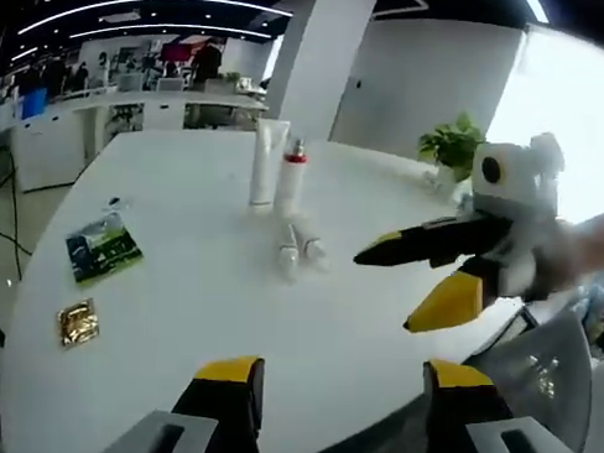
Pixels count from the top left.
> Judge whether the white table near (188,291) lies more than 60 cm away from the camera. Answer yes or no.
No
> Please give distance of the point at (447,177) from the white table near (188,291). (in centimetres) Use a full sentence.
As the crow flies, the point at (447,177) to the white table near (188,291) is 103.9 cm.
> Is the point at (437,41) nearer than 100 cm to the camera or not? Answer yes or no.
No
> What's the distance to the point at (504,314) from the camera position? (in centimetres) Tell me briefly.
The camera depth at the point at (504,314) is 38.4 cm.
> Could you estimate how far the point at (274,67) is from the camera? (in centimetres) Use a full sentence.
Along the camera's viewing axis, the point at (274,67) is 277.0 cm out.
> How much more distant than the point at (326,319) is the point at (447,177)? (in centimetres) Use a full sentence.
From the viewpoint, the point at (447,177) is farther than the point at (326,319) by approximately 64.4 cm.
